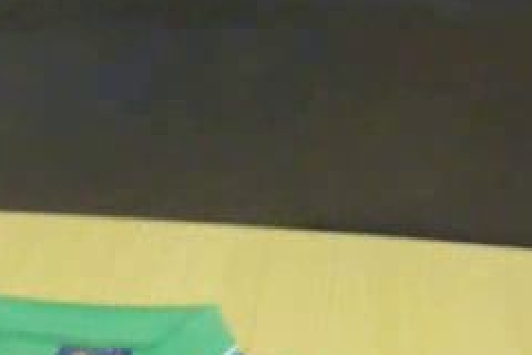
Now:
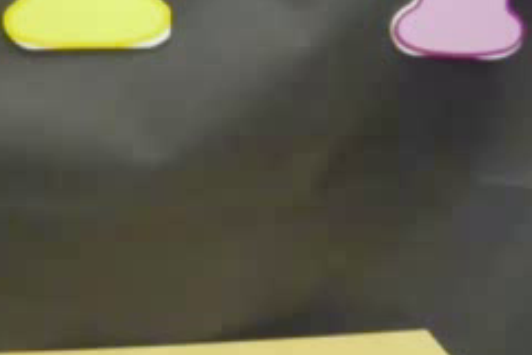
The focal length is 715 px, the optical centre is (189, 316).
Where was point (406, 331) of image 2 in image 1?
out of view
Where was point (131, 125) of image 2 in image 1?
out of view
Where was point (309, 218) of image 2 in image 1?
out of view
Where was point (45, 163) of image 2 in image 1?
out of view
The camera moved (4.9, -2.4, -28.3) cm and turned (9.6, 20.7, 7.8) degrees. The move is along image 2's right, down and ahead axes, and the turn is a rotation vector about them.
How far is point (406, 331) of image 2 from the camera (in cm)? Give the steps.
Same point in image 1: out of view, so can't triangulate
Depth ~ 84.5 cm
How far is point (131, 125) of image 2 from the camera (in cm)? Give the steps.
Same point in image 1: out of view, so can't triangulate
Depth ~ 65.1 cm
